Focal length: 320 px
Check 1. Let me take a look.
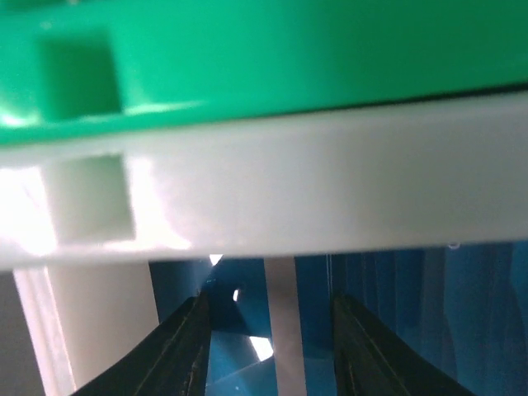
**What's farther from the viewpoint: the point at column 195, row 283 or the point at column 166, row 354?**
The point at column 195, row 283

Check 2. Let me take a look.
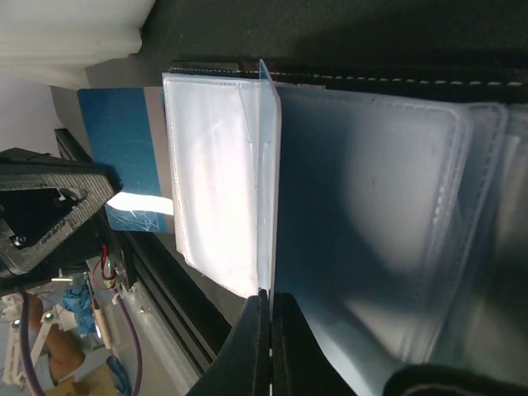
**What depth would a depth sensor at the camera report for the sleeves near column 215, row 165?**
0.126 metres

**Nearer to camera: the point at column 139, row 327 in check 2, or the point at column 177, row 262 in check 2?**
The point at column 177, row 262 in check 2

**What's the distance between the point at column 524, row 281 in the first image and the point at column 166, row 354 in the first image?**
0.095 metres

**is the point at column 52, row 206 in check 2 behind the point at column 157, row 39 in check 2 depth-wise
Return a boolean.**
True

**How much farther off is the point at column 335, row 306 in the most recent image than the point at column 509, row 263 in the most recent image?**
0.035 metres

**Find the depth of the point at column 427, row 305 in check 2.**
0.078 metres

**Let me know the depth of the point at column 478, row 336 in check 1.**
0.093 metres

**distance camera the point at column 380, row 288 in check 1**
0.093 metres

